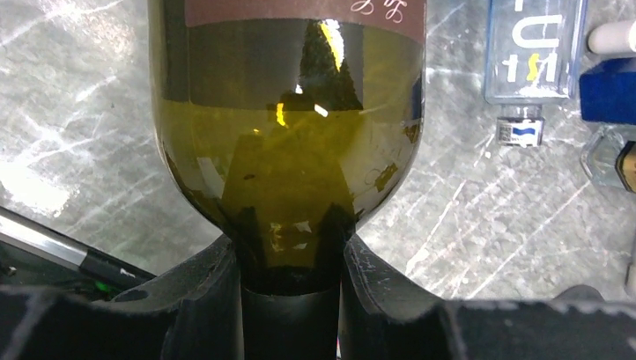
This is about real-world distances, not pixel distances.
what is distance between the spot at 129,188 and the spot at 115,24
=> 4.1 inches.
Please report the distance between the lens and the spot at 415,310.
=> 2.6 inches.
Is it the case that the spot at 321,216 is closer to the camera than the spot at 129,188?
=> Yep.
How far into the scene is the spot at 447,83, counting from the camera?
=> 14.0 inches.
